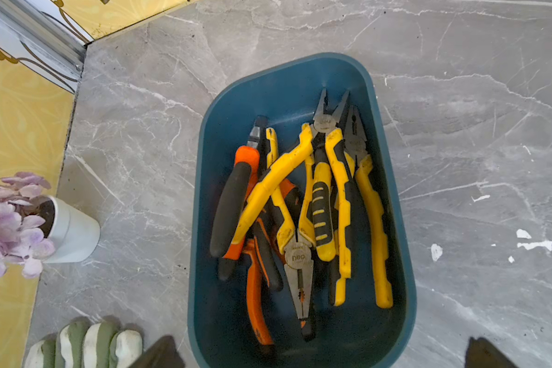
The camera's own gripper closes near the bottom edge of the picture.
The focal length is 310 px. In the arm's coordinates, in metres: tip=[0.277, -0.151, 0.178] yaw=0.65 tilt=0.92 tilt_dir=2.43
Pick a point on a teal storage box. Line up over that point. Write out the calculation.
Teal storage box: at (358, 344)
Where the gripper would land: (373, 339)
Gap right in the picture ≈ -0.013 m
Gap up in the picture ≈ -0.004 m
Picture right, in the arm's axes = (cos(yaw), sin(yaw)) = (cos(0.65), sin(0.65)) = (0.796, 0.605)
Picture up, in the arm's axes = (-sin(yaw), cos(yaw)) = (-0.605, 0.796)
Move = gap right × picture right + gap up × picture up = -0.013 × (0.796, 0.605) + (-0.004) × (-0.605, 0.796) = (-0.008, -0.011) m
New position = tip + move = (0.277, -0.151) + (-0.008, -0.011) = (0.269, -0.162) m
Distance to move = √((-0.008)² + (-0.011)²) = 0.014 m
Already lined up (within 0.02 m)? 0.014 < 0.02, so yes
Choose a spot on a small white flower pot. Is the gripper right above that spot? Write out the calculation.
Small white flower pot: at (74, 236)
Where the gripper would land: (373, 339)
Gap right in the picture ≈ -0.311 m
Gap up in the picture ≈ 0.091 m
Picture right, in the arm's axes = (cos(yaw), sin(yaw)) = (cos(0.65), sin(0.65)) = (0.796, 0.605)
Picture up, in the arm's axes = (-sin(yaw), cos(yaw)) = (-0.605, 0.796)
Move = gap right × picture right + gap up × picture up = -0.311 × (0.796, 0.605) + 0.091 × (-0.605, 0.796) = (-0.303, -0.116) m
New position = tip + move = (0.277, -0.151) + (-0.303, -0.116) = (-0.026, -0.267) m
Distance to move = √((-0.303)² + (-0.116)²) = 0.324 m
Lined up (within 0.02 m)? 0.324 ≥ 0.02, so no
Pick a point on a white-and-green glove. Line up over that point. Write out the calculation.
White-and-green glove: at (71, 367)
Where the gripper would land: (373, 339)
Gap right in the picture ≈ -0.300 m
Gap up in the picture ≈ -0.026 m
Picture right, in the arm's axes = (cos(yaw), sin(yaw)) = (cos(0.65), sin(0.65)) = (0.796, 0.605)
Picture up, in the arm's axes = (-sin(yaw), cos(yaw)) = (-0.605, 0.796)
Move = gap right × picture right + gap up × picture up = -0.300 × (0.796, 0.605) + (-0.026) × (-0.605, 0.796) = (-0.223, -0.202) m
New position = tip + move = (0.277, -0.151) + (-0.223, -0.202) = (0.054, -0.353) m
Distance to move = √((-0.223)² + (-0.202)²) = 0.301 m
Already lined up (within 0.02 m)? 0.301 ≥ 0.02, so no
